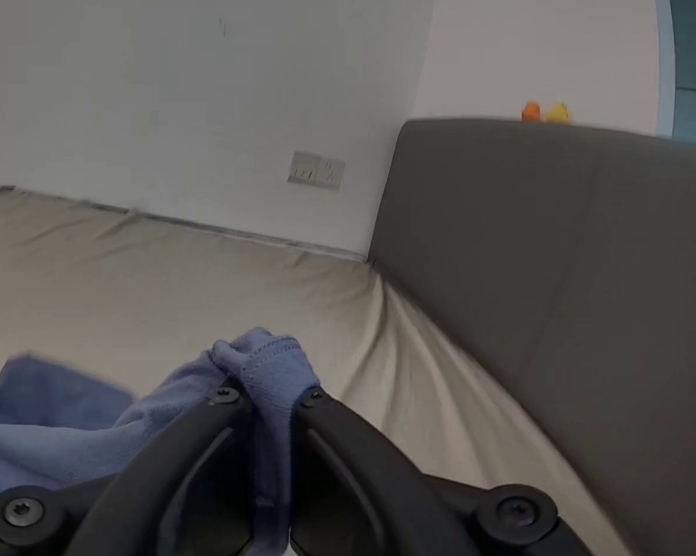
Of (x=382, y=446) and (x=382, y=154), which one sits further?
(x=382, y=154)

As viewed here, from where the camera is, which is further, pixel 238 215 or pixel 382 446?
pixel 238 215

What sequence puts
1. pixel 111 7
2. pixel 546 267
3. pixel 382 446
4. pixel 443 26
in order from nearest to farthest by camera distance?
1. pixel 382 446
2. pixel 546 267
3. pixel 111 7
4. pixel 443 26

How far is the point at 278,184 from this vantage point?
1.027m

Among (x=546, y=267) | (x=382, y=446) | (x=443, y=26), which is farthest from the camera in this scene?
(x=443, y=26)

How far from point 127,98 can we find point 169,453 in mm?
1081

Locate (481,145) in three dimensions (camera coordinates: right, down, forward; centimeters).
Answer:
(31.9, -28.9, 70.2)

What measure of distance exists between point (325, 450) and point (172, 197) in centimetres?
105.1

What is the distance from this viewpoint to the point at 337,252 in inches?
46.01

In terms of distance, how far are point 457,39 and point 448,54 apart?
0.059m

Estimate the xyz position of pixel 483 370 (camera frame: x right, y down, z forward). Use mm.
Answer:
(282, 191, 650)

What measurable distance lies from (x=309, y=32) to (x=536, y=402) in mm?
1114

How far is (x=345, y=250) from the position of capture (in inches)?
47.32

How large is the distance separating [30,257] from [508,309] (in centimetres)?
96.1

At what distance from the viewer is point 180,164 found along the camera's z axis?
2.929 ft

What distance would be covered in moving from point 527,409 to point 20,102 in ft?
5.091

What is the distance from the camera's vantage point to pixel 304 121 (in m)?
0.968

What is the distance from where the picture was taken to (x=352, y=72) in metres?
0.950

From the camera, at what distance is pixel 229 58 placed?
2.647ft

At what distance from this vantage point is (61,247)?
1.816ft

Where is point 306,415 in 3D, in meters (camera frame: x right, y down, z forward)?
(-0.010, 0.037, 0.085)

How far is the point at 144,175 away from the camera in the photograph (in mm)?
866
